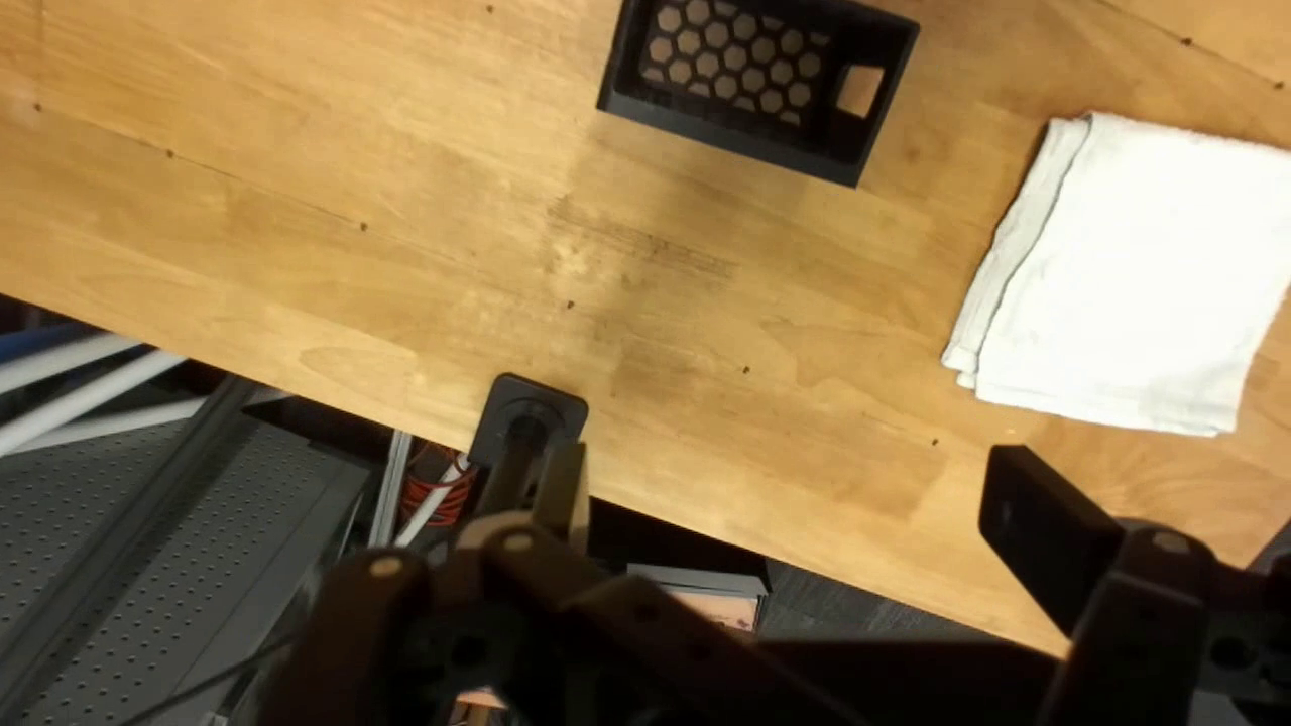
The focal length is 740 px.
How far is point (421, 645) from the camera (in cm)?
10.7
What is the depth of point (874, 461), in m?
0.583
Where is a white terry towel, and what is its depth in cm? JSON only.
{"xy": [1127, 288], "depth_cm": 51.0}
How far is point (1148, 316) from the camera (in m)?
0.517
